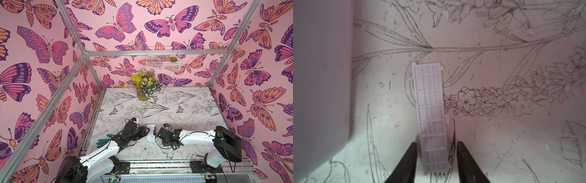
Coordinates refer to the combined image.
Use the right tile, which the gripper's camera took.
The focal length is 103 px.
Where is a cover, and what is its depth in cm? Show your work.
Location: (431, 114)
Edge pixels: (427, 63), (434, 172)
Size in the image = √((434 - 427)² + (172 - 63)²) = 109 px
Real size ≈ 9.9 cm
Distance from the camera = focal length × real size / size in the image = 103 × 9.9 / 109 = 9.4 cm
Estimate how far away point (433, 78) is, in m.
0.092
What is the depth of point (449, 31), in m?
0.088
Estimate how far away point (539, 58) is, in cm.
9.1
